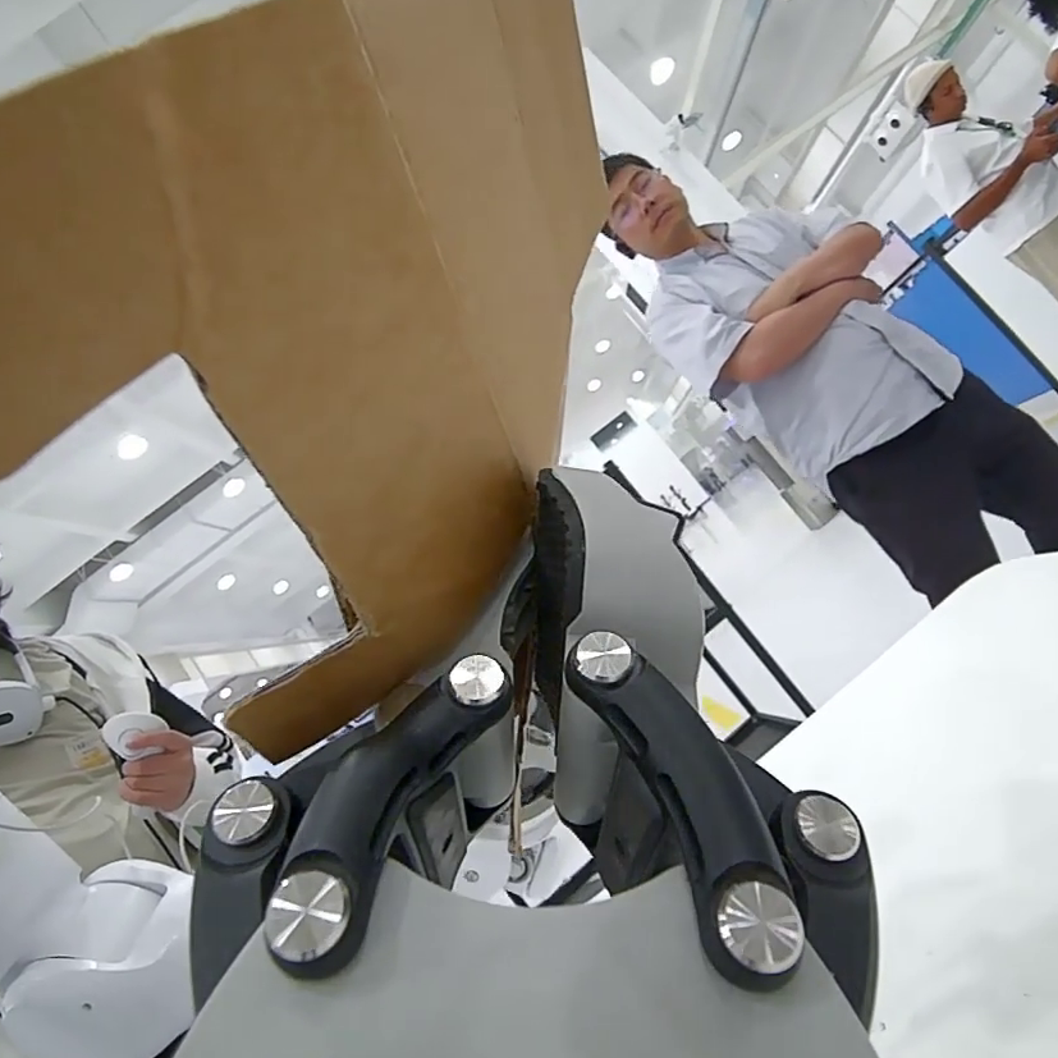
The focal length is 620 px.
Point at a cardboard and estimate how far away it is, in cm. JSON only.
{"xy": [342, 196], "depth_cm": 7.9}
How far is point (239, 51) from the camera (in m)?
0.066
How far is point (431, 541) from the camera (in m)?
0.100
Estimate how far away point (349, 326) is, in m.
0.083
